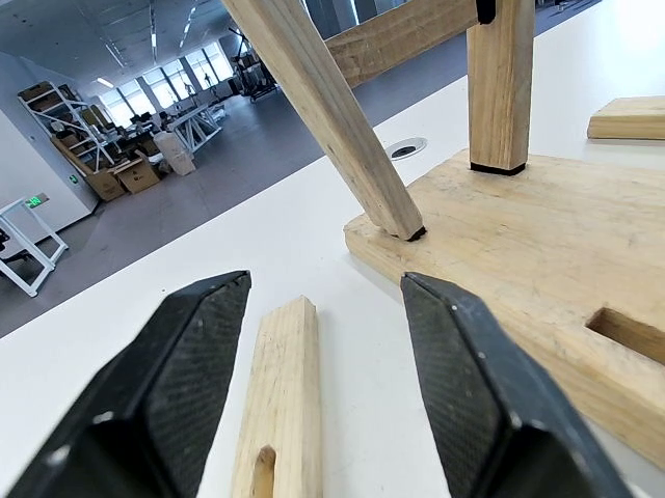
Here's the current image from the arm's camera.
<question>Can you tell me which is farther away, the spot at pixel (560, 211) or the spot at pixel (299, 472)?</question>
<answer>Comparing the spot at pixel (299, 472) and the spot at pixel (560, 211), the more distant object is the spot at pixel (560, 211).</answer>
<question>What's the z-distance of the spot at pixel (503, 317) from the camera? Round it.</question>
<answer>The distance between the lens and the spot at pixel (503, 317) is 5 inches.</answer>
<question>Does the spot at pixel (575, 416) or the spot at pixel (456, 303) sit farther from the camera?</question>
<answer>Measured from the camera, the farther of the spot at pixel (575, 416) and the spot at pixel (456, 303) is the spot at pixel (456, 303).</answer>
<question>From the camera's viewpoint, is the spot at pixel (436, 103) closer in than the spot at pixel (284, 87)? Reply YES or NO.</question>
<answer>NO.</answer>
